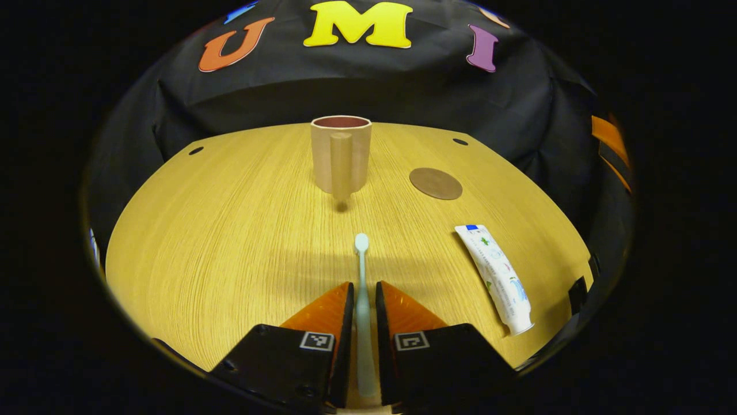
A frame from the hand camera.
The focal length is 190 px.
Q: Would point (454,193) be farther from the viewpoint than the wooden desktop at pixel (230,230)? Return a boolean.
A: true
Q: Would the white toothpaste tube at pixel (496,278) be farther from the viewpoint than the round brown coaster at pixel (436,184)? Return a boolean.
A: false
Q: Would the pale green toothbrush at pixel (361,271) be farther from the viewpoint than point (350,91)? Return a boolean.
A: false
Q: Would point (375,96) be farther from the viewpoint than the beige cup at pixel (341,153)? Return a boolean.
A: true
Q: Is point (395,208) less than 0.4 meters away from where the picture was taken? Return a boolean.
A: true
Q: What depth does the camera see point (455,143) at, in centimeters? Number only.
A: 47.5
